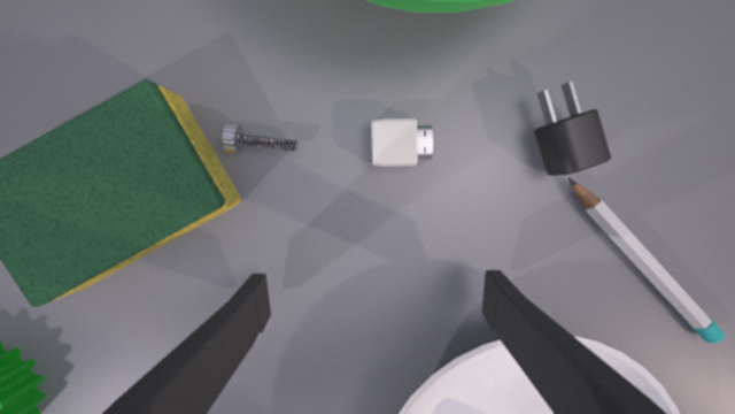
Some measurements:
Query: Relative to the sponge at (106, 191), how far back does the pencil at (648, 265) sit?
Result: That's about 3.2 cm.
Query: Depth reading at the spot at pixel (295, 378)?
Result: The camera is 17.7 cm from the spot at pixel (295, 378).
Query: Give an estimate of the distance between the bolt at (239, 139) and the plug at (400, 142).
Result: Somewhere around 7.7 cm.
Query: What is the depth value of the spot at pixel (685, 183)?
Result: 17.9 cm.
Query: What is the distance between the sponge at (106, 191) and the pencil at (648, 265), measured point to point?
Result: They're about 26.0 cm apart.
Query: Looking at this photo, what's the depth of the spot at pixel (368, 276)?
Result: The spot at pixel (368, 276) sits about 17.5 cm away.
Query: How far away from the viewer does the bolt at (239, 139) sit?
Result: The bolt at (239, 139) sits about 15.8 cm away.
Query: Estimate the camera's range to the spot at pixel (361, 61).
Result: Maybe 16.7 cm.
